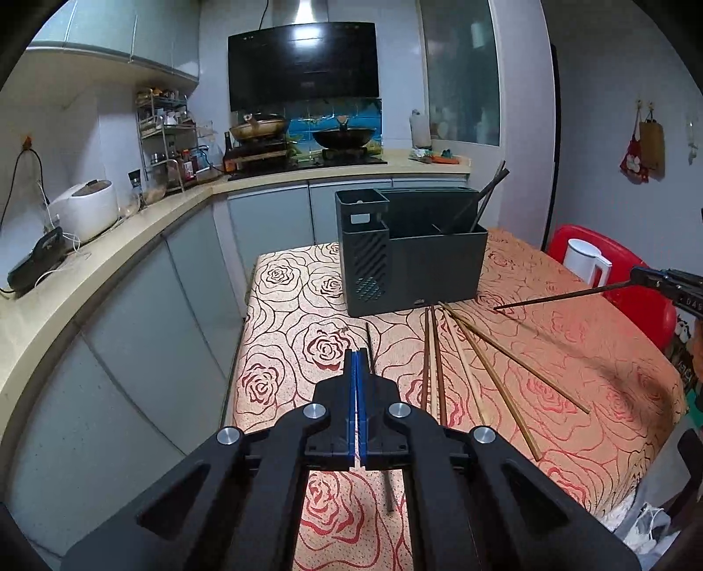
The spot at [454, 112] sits 111.9cm from the camera.
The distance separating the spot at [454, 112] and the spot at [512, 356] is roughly 135.9cm.
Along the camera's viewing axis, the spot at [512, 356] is 29.0cm out.
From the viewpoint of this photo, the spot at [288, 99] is 119.5cm away.
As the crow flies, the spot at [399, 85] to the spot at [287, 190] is 104.1cm.
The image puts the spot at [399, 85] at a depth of 129.8cm.
